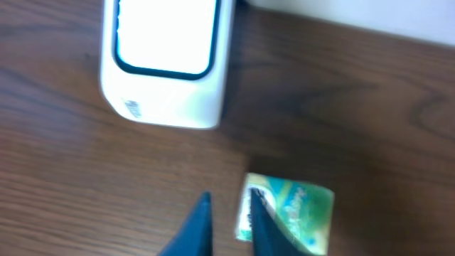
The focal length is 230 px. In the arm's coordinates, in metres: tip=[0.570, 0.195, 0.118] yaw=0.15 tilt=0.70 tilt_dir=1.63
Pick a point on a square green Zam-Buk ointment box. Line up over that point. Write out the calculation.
Square green Zam-Buk ointment box: at (299, 200)
Spot straight below the gripper: (216, 199)
Gap right in the picture: about 0.064 m
Gap up in the picture: about 0.000 m
Picture right, in the arm's axes = (cos(yaw), sin(yaw)) = (cos(0.15), sin(0.15)) = (0.989, 0.149)
Picture up, in the arm's axes = (-sin(yaw), cos(yaw)) = (-0.149, 0.989)
Move = gap right * picture right + gap up * picture up = 0.064 * (0.989, 0.149) + 0.000 * (-0.149, 0.989) = (0.063, 0.010) m
Goal = tip + move = (0.570, 0.195) + (0.063, 0.010) = (0.633, 0.205) m
Length of the move = sqrt(0.063^2 + 0.010^2) = 0.064 m
Lined up before the move (within 0.02 m)? 0.064 >= 0.02, so no
